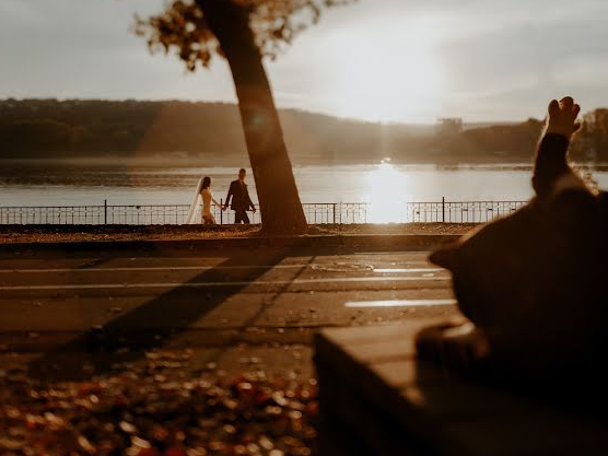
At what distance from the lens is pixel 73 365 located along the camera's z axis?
292 inches

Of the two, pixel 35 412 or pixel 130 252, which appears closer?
pixel 35 412

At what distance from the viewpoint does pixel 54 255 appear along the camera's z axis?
16.7 meters

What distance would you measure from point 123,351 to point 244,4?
13.0m

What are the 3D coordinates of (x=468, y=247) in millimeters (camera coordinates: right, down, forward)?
(699, 83, 3525)

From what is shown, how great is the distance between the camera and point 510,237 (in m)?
3.35

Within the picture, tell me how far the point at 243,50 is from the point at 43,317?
1138cm

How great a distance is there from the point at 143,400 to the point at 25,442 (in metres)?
1.06

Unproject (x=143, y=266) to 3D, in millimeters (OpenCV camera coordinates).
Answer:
(-2794, 667, 14628)

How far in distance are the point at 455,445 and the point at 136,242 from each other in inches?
607

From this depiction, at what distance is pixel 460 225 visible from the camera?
2324 cm

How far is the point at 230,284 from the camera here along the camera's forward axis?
12163 mm

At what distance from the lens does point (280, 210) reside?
19.8 meters

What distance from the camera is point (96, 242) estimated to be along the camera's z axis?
17.8m

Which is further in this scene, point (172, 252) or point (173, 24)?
point (173, 24)

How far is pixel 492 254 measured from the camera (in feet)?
11.2

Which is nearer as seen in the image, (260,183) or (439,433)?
(439,433)

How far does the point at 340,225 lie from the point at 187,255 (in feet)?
25.6

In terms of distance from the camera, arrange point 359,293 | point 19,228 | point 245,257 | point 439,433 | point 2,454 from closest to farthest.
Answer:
point 439,433 < point 2,454 < point 359,293 < point 245,257 < point 19,228

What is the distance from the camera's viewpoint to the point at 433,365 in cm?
366

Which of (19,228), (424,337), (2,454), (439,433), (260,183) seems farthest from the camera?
(19,228)

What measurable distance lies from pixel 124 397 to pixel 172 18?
608 inches

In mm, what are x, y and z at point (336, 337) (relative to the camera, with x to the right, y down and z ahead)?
(164, 553, 4220)
